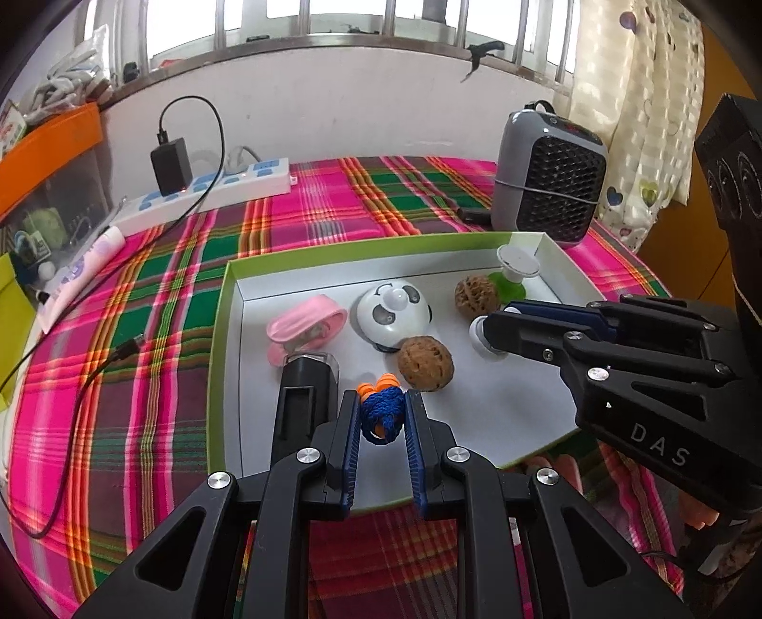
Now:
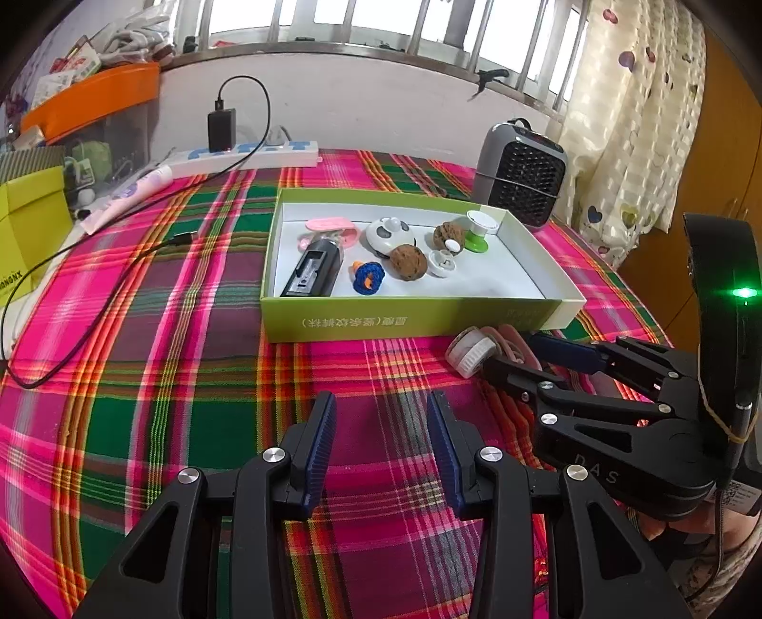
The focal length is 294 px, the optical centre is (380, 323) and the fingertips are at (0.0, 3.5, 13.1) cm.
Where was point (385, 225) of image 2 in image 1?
[385, 302]
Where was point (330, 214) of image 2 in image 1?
[306, 288]
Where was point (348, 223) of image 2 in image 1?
[331, 306]
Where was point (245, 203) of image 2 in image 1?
[199, 271]
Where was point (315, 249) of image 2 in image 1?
[297, 384]
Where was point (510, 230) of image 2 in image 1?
[549, 260]
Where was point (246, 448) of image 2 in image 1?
out of view
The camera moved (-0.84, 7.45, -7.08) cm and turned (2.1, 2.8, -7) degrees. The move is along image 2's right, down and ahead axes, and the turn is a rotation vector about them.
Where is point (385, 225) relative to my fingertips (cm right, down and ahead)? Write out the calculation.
In image 1: (385, 302)
Lens distortion: small
Without the rotation = (385, 302) rotated by (-2.1, -2.8, 7) degrees = (373, 313)
Disparity in y = 313 - 225 = 88 px
Pixels from centre = 313 - 323 = -10 px
Depth = (focal length × move down - pixels from centre × move ahead) / disparity = (294 × 7.45 - (-10) × (-7.08)) / 88 = (2190.3 - 70.8) / 88 = 2119.5 / 88 = 24.1 cm
Right of the camera ≈ 0.4 cm
Down from the camera ≈ -8.3 cm
Offset = (right, down, depth) - fingertips = (0.4, -8.3, 24.1) - (0.0, 3.5, 13.1) = (0.4, -11.8, 11.0) cm
Between the fingers? no
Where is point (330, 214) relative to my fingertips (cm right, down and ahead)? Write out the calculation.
In image 1: (306, 288)
Lens distortion: too large to triangulate
Estimated depth ≈ 25.5 cm
Right of the camera ≈ -4.6 cm
Down from the camera ≈ -10.1 cm
Offset = (right, down, depth) - fingertips = (-4.6, -10.1, 25.5) - (0.0, 3.5, 13.1) = (-4.6, -13.6, 12.4) cm
Between the fingers? no
